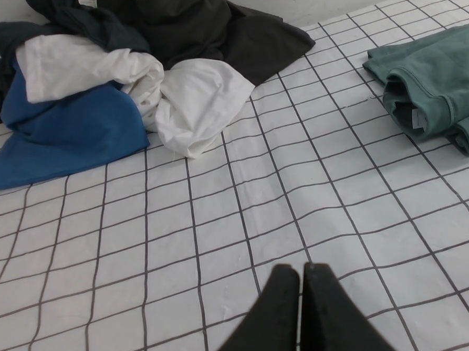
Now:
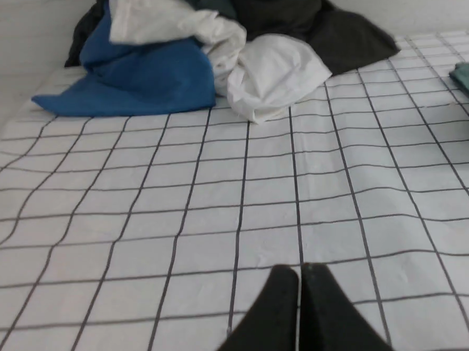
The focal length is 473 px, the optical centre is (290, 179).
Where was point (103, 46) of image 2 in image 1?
[23, 105]
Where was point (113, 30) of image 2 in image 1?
[29, 91]
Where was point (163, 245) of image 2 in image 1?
[133, 317]
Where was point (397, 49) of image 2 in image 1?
[312, 43]
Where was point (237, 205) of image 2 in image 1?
[193, 257]
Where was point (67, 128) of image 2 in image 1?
[9, 203]
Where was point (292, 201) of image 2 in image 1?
[243, 240]
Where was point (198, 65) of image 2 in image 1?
[122, 108]
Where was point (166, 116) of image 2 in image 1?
[104, 168]
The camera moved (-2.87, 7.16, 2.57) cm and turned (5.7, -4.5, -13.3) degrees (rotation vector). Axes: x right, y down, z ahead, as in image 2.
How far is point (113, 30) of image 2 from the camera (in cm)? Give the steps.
In image 1: (29, 91)
Lens distortion: small
With the camera's turn undone = (29, 91) rotated by (-5.7, 4.5, 13.3) degrees = (100, 91)
Parallax in y = 91 − 30 = 61 px
Pixels from centre = 91 − 179 = -88 px
Depth = (focal length × move down − pixels from centre × move ahead) ÷ parallax = (473 × 7.16 − (-88) × 2.57) ÷ 61 = (3386.68 − (-226.16)) ÷ 61 = 3612.84 ÷ 61 = 59.2 cm
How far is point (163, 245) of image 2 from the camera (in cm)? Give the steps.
In image 1: (133, 317)
Lens distortion: small
With the camera's turn undone = (133, 317) rotated by (-5.7, 4.5, 13.3) degrees = (136, 329)
Parallax in y = 329 − 245 = 84 px
Pixels from centre = 329 − 179 = 150 px
Depth = (focal length × move down − pixels from centre × move ahead) ÷ parallax = (473 × 7.16 − 150 × 2.57) ÷ 84 = (3386.68 − 385.5) ÷ 84 = 3001.18 ÷ 84 = 35.7 cm
